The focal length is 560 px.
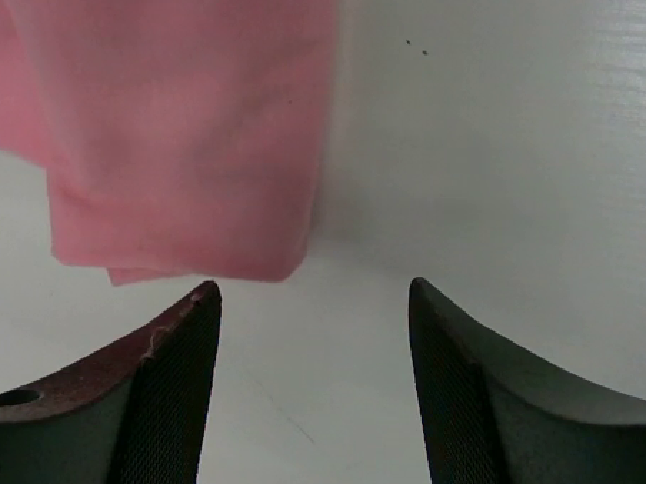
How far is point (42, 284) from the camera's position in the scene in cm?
23.7

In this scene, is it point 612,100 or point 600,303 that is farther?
point 600,303

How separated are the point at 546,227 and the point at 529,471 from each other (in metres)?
0.097

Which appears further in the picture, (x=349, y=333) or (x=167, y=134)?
(x=349, y=333)

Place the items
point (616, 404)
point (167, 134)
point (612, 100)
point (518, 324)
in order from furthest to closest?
point (518, 324)
point (167, 134)
point (612, 100)
point (616, 404)

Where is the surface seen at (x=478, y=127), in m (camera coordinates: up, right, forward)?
(0.029, 0.040, 0.143)

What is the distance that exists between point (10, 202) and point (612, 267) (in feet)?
0.692

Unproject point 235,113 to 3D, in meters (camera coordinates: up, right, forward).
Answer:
(0.034, -0.023, 0.147)

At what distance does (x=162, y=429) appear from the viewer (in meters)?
0.097

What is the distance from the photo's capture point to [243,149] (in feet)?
0.500

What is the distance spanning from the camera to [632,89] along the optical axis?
12.7 centimetres

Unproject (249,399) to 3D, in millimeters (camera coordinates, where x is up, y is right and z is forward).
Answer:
(-65, -30, 233)

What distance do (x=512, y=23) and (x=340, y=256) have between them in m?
0.084

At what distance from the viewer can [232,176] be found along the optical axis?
0.156 metres

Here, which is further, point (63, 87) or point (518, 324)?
point (518, 324)

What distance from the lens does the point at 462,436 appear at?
99 millimetres

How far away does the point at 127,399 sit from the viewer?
0.261 feet

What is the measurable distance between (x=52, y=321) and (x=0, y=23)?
13.9 centimetres

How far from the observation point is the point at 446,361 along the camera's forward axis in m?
0.110

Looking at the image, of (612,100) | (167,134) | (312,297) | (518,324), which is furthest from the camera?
(312,297)

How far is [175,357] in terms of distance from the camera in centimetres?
10.4

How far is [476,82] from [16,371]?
265 mm

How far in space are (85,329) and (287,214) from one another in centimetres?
13.2
